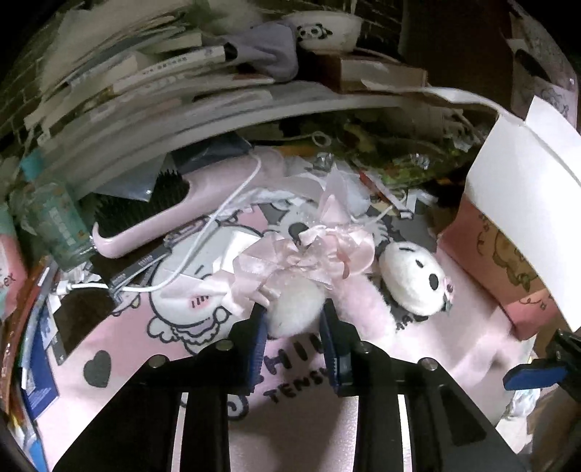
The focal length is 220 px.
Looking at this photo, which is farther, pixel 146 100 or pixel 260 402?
pixel 146 100

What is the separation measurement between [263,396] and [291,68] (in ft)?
1.057

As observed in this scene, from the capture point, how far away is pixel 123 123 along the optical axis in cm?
13.8

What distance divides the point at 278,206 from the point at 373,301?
0.400ft

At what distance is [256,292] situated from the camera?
4.44 inches

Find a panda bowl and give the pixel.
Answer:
(323, 31)

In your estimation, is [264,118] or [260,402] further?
[264,118]

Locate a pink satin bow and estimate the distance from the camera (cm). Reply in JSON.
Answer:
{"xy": [308, 253], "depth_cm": 12.4}

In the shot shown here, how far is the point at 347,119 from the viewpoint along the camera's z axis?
29.2 centimetres

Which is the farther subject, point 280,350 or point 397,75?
point 397,75

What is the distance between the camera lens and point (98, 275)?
0.132 metres

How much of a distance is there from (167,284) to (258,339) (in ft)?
0.290

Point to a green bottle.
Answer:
(57, 222)

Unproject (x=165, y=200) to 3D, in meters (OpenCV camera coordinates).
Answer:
(-0.097, -0.037, 0.153)

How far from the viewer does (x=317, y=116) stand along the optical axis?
0.953 ft

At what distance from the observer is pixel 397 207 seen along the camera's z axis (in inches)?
7.78

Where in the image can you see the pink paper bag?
(501, 261)

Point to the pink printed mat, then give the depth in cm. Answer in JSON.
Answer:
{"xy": [145, 337], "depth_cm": 11.1}

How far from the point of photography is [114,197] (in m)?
0.135

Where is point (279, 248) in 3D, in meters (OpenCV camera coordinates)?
(-0.006, 0.000, 0.125)

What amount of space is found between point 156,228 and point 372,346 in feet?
0.539

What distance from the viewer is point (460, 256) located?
16.2cm

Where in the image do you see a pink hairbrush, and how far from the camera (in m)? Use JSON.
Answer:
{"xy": [174, 214], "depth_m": 0.158}
